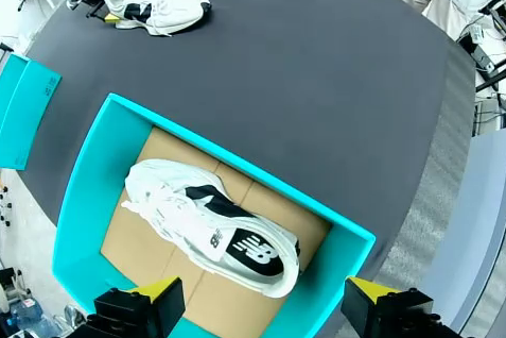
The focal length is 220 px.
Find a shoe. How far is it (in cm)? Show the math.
Pixel: (182, 200)
Opposite edges: (189, 257), (231, 201)
Size in pixels = sqrt((231 - 189)^2 + (257 - 201)^2) = 70 px
Real size: about 9.0 cm
Depth = focal length * real size / size in pixels = 220 * 9.0 / 70 = 28.3 cm
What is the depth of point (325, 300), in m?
0.236
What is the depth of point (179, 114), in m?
0.362
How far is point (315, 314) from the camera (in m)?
0.235
